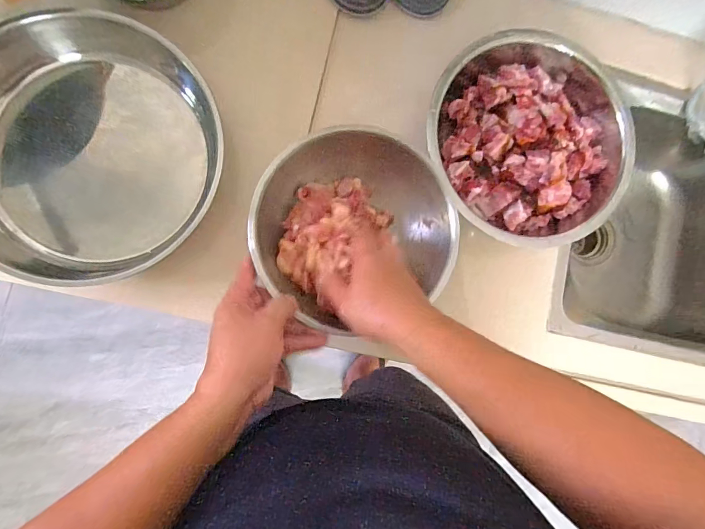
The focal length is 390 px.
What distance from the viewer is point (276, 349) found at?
0.348 metres

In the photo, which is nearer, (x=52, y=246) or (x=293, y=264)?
(x=293, y=264)

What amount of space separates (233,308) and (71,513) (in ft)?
0.583

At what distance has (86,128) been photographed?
0.672 meters

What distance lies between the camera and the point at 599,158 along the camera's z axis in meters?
0.500

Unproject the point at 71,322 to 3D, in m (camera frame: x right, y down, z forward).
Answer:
(-0.892, 0.183, 1.238)

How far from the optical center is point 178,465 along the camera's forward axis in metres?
0.293

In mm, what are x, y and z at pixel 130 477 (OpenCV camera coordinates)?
(-159, 153, 280)

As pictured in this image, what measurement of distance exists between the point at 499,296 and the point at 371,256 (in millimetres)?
230

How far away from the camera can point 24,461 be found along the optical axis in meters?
1.147

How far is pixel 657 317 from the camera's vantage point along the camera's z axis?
28.19 inches

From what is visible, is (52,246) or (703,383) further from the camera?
(52,246)

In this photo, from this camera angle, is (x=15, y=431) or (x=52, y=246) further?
(x=15, y=431)

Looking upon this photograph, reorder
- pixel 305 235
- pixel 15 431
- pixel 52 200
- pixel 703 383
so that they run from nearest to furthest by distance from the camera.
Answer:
pixel 305 235
pixel 703 383
pixel 52 200
pixel 15 431

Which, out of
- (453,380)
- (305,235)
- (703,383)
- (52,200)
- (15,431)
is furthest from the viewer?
(15,431)

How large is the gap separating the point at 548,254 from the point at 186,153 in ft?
1.633

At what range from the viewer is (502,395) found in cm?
29.8

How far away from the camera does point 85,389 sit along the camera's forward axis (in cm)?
122.4

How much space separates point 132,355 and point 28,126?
867mm

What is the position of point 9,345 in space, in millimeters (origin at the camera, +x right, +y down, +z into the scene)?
(-1014, 238, 1151)

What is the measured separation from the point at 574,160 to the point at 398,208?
0.230 m

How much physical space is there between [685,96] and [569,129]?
0.790 ft

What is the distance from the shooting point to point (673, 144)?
2.379 ft
